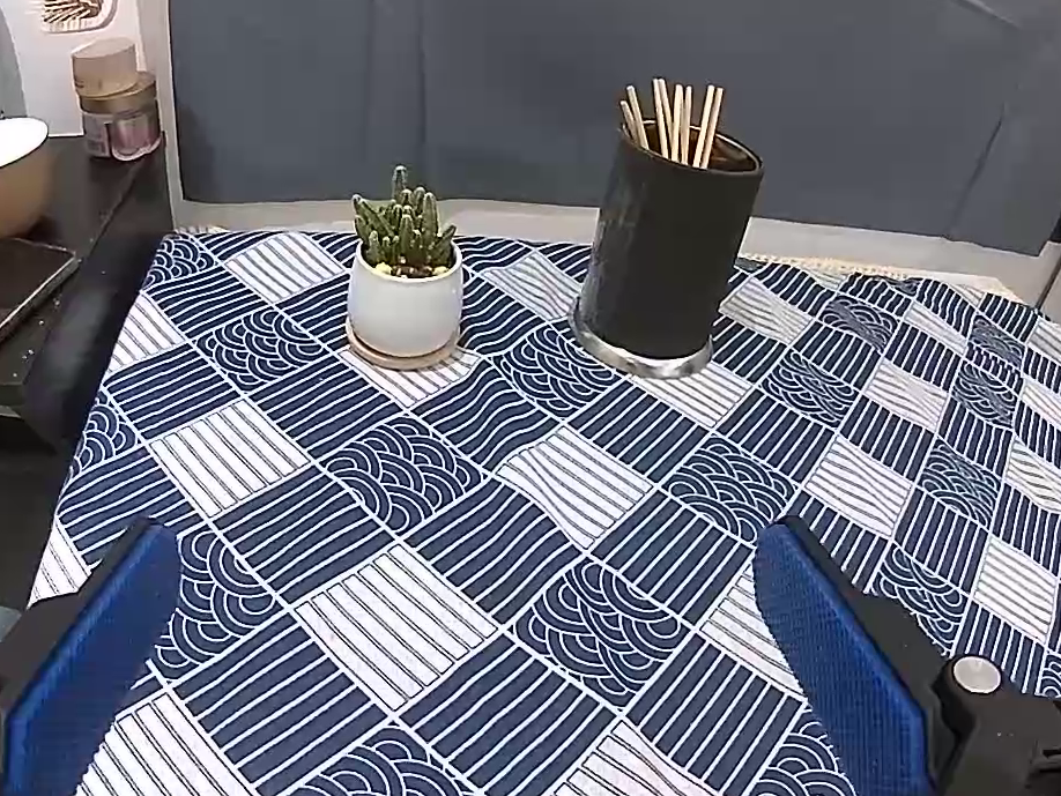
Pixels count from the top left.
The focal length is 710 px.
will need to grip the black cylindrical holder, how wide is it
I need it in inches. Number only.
3.9

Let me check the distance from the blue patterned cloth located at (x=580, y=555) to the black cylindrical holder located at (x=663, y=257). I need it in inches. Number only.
8.1

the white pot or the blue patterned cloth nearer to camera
blue patterned cloth

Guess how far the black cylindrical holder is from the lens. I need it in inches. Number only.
18.3

